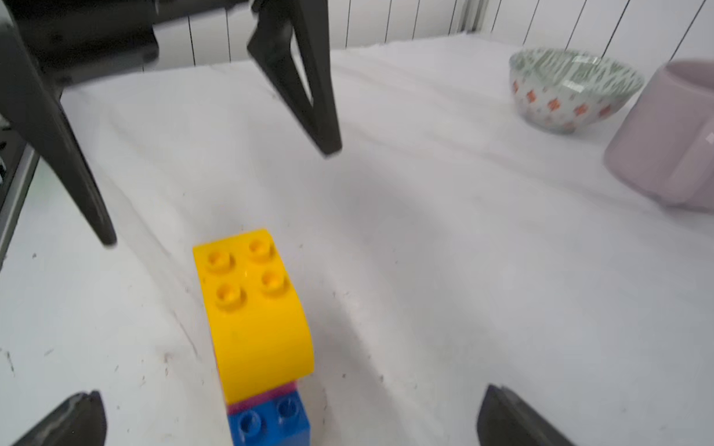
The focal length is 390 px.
> Which one is less deep in the scene, the mug at pixel <705, 132> or the blue cube at pixel <270, 437>? Reply in plain English.
The blue cube is nearer.
> Straight-line distance, the spot at pixel <229, 138> to the blue cube at pixel <270, 437>? Reply in plain English.
Somewhere around 0.297 m.
> I want to know how far the spot at pixel <594, 195> is from the camera. Reply in plain English.
That's 0.380 m.
